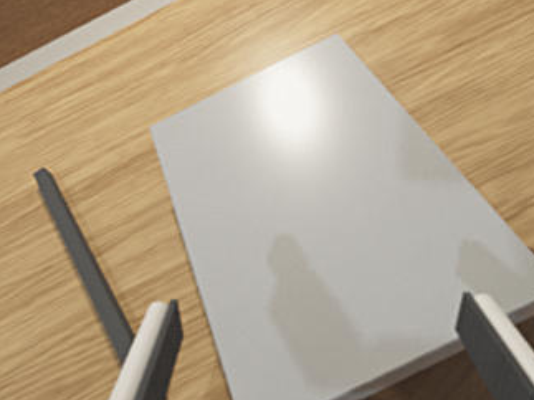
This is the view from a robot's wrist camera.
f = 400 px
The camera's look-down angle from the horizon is 54°.
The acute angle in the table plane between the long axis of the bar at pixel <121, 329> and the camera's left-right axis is 54°.
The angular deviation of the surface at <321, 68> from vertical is 90°.
